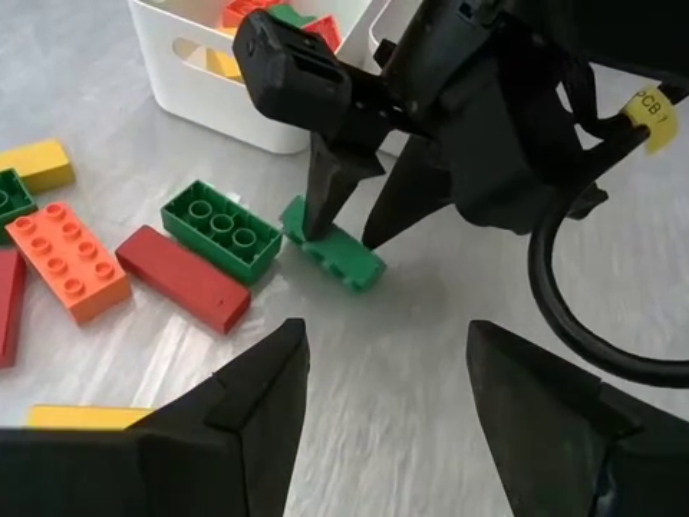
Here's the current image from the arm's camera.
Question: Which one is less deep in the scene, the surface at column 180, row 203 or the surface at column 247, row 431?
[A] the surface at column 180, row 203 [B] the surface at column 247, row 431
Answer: [B]

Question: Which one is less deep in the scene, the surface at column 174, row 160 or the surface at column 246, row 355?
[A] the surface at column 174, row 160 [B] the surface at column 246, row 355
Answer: [B]

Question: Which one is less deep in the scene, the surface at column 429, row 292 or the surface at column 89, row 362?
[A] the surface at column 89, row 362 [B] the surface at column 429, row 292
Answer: [A]

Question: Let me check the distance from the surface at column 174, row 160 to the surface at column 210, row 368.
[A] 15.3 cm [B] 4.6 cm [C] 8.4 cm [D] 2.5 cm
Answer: [A]

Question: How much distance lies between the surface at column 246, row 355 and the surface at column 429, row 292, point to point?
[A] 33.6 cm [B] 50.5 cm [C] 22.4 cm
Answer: [C]

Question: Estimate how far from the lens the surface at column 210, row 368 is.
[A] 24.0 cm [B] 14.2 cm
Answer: [A]

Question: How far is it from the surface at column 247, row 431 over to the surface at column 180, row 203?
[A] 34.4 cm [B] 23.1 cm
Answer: [B]

